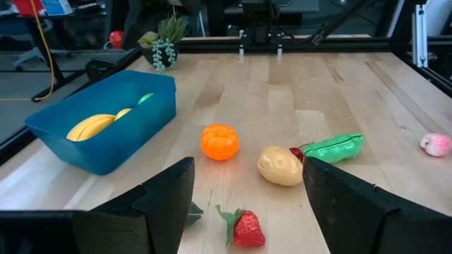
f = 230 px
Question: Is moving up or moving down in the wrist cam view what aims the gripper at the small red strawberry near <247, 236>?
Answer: down

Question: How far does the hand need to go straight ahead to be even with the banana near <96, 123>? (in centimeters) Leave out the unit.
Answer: 23.5

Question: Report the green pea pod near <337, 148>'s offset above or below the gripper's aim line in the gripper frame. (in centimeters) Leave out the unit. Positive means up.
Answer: -6.3

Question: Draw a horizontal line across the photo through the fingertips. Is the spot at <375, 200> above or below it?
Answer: below

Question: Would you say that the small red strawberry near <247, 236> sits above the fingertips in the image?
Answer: no

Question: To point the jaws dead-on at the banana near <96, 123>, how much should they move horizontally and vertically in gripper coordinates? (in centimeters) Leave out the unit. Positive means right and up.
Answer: [-21.4, -5.5]

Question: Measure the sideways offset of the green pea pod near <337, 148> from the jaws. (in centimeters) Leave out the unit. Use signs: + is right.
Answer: 12.5

